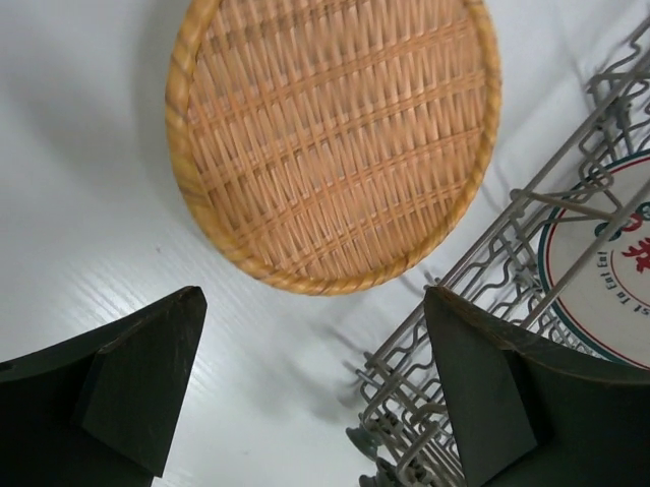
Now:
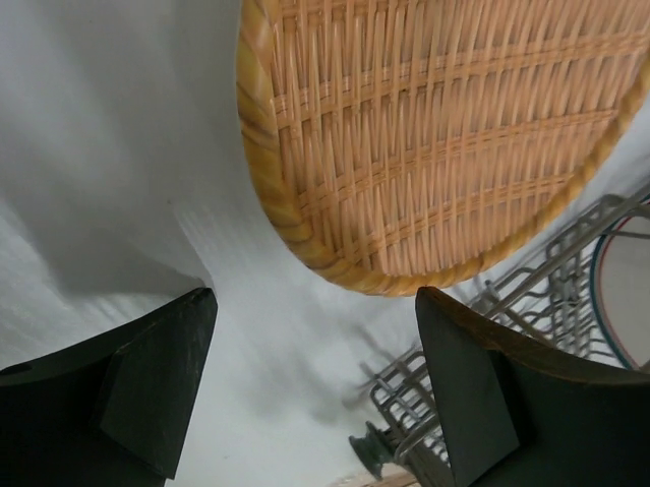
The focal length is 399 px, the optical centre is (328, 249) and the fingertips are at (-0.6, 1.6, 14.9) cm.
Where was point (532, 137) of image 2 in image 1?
[419, 160]
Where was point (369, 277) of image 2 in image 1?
[308, 281]
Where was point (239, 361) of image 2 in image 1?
[237, 367]
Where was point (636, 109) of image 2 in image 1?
[496, 125]
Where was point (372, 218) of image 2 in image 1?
[300, 238]
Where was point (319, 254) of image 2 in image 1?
[256, 267]
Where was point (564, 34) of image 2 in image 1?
[412, 87]
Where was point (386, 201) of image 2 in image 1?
[308, 226]
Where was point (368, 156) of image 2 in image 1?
[283, 197]
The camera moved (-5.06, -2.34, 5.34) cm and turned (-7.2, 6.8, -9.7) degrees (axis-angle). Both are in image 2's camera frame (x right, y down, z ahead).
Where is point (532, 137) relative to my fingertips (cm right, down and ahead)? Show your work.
Match in image 1: (419, 160)
Lens distortion: small
Without the rotation = (419, 160) rotated by (7.2, -6.8, 9.7) degrees = (391, 121)
Parallax in x = 391 - 532 = -141 px
Pixels from centre = 391 - 328 = 63 px
Depth = (focal length · move right - pixels from centre · move ahead) / parallax = (399 · (-5.06) - 63 · 5.34) / (-141) = (-2018.94 - 336.42) / (-141) = -2355.36 / (-141) = 16.7 cm
Right of the camera = (x - centre x) · depth / focal length = (532 - 328) · 16.7 / 399 = 8.5 cm
Down from the camera = (y - centre y) · depth / focal length = (137 - 249) · 16.7 / 399 = -4.7 cm
Offset = (right, down, depth) - fingertips = (8.5, -4.7, 16.7) - (-0.6, 1.6, 14.9) = (9.1, -6.3, 1.8) cm
Between the fingers? no
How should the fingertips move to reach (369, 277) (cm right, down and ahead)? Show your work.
Match in image 1: (308, 281)
Lens distortion: small
Without the rotation = (308, 281) rotated by (7.2, -6.8, 9.7) degrees = (259, 223)
Parallax in x = 259 - 369 = -110 px
Pixels from centre = 259 - 328 = -69 px
Depth = (focal length · move right - pixels from centre · move ahead) / parallax = (399 · (-5.06) - (-69) · 5.34) / (-110) = (-2018.94 - (-368.46)) / (-110) = -1650.48 / (-110) = 15.0 cm
Right of the camera = (x - centre x) · depth / focal length = (369 - 328) · 15.0 / 399 = 1.5 cm
Down from the camera = (y - centre y) · depth / focal length = (277 - 249) · 15.0 / 399 = 1.1 cm
Offset = (right, down, depth) - fingertips = (1.5, 1.1, 15.0) - (-0.6, 1.6, 14.9) = (2.1, -0.5, 0.1) cm
Between the fingers? maybe
